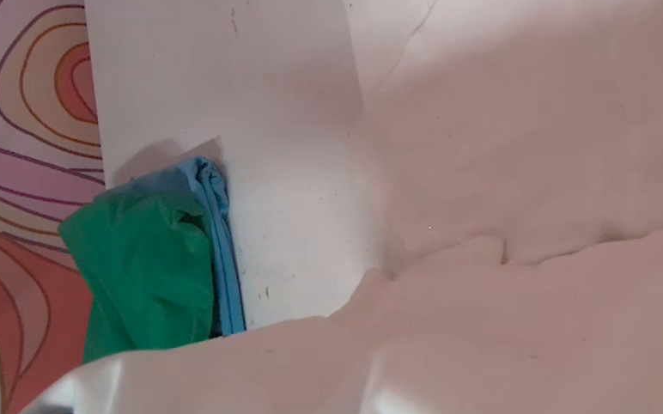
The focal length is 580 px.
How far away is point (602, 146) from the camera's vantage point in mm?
243

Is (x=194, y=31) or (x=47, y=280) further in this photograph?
(x=47, y=280)

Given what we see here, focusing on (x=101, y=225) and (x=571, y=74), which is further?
(x=101, y=225)

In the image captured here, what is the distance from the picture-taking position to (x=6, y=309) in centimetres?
73.6

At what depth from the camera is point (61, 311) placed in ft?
2.51

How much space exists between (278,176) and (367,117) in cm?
11.3

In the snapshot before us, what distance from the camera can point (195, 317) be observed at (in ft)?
1.66

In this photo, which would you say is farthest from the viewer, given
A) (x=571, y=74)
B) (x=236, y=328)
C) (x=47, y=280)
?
(x=47, y=280)

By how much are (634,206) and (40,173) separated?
0.70 m

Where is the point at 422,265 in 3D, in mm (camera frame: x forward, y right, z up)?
(334, 54, -32)

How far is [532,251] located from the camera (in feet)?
0.92

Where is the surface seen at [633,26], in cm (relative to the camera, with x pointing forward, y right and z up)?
(22.6, 13.1, 7.4)

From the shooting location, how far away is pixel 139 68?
0.65 metres

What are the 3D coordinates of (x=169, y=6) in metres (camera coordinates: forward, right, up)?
(0.584, -0.140, 0.176)

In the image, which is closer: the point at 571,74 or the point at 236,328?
the point at 571,74

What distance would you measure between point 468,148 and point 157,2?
406 millimetres

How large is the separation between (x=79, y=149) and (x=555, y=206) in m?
0.66

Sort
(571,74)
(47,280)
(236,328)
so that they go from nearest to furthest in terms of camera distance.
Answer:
(571,74) < (236,328) < (47,280)

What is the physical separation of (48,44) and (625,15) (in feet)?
2.35

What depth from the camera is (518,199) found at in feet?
0.94

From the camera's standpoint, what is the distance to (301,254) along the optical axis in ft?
1.46

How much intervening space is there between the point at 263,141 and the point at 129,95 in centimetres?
25.5

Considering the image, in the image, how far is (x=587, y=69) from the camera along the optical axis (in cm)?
24.6
